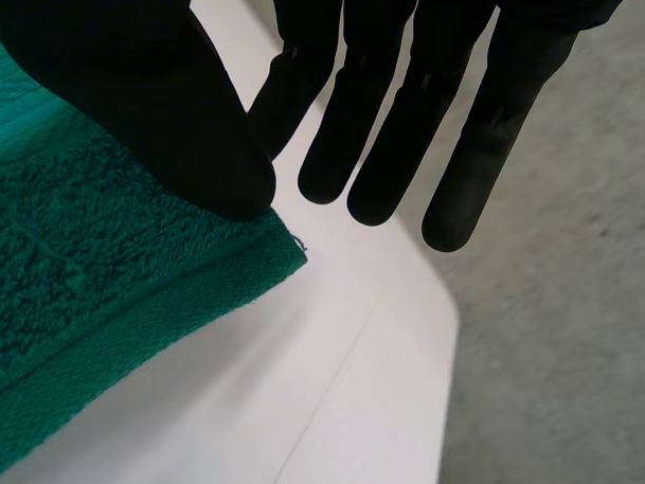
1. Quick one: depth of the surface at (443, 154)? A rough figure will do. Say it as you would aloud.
fifty-seven centimetres
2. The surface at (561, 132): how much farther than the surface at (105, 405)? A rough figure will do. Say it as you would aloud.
thirty-two centimetres
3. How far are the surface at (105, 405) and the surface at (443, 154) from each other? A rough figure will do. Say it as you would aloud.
fifty centimetres
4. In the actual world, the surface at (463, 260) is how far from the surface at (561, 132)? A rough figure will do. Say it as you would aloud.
twenty-one centimetres
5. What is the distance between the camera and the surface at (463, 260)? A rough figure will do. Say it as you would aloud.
sixty-two centimetres
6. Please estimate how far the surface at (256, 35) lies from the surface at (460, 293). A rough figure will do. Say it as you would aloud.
forty-six centimetres
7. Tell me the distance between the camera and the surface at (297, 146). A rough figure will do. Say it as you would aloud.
forty-four centimetres
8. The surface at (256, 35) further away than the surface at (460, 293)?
no
